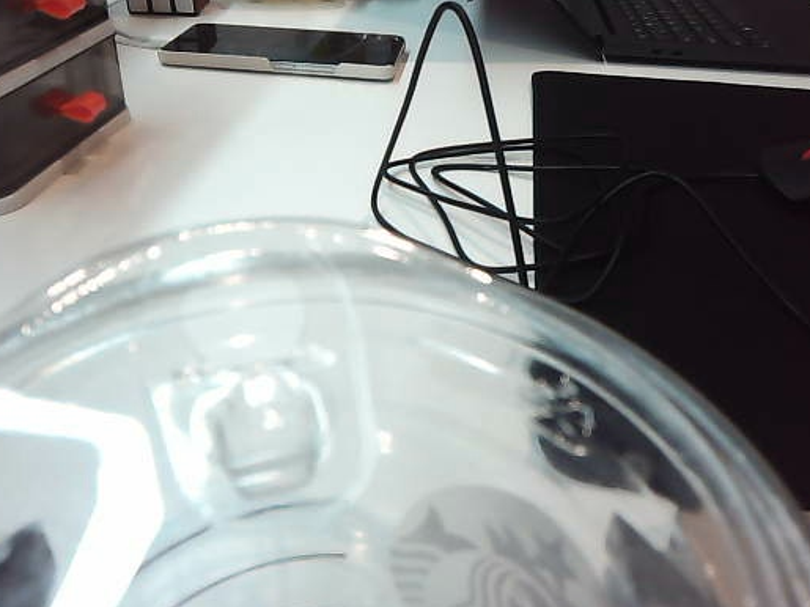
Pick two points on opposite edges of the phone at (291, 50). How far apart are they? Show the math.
Physical span ≈ 16.4 cm
Edge pixels: (171, 42), (403, 59)
Span in the image = √((403 - 171)² + (59 - 42)²) = 233 px
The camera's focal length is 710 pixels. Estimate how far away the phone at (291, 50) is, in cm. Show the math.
Depth = focal length · physical span / span in the image = 710 · 16.4 / 233 = 50.0 cm
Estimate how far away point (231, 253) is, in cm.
29.5
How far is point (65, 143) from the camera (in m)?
0.351
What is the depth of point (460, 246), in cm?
30.3
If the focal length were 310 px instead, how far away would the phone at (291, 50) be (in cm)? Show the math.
Depth = focal length · physical span / span in the image = 310 · 16.4 / 233 = 21.8 cm
